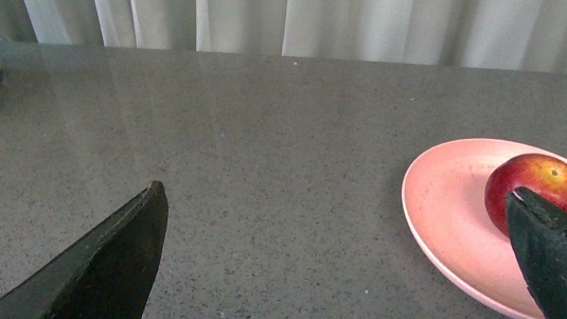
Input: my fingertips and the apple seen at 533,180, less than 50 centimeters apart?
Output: yes
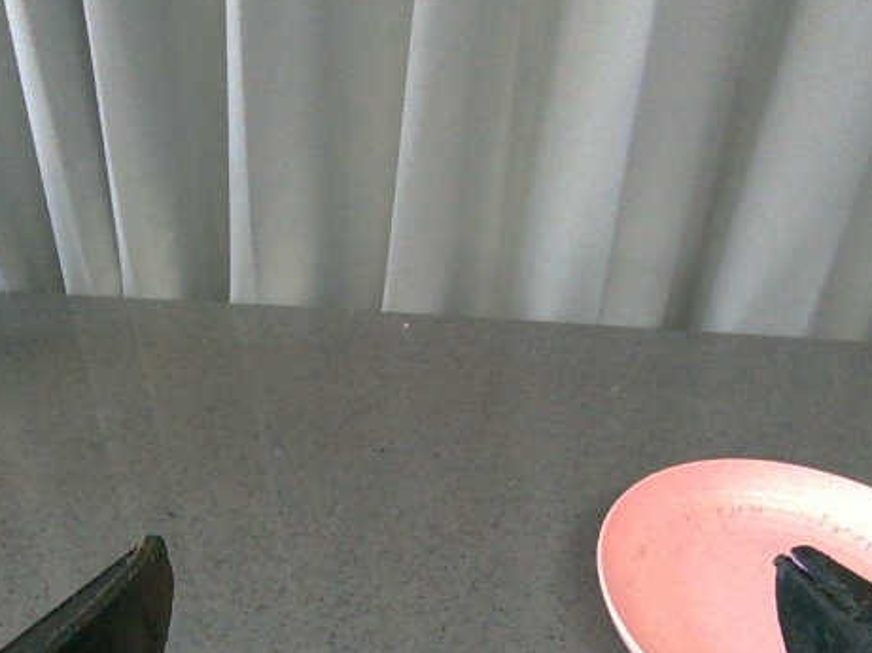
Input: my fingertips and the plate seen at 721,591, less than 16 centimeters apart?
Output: no
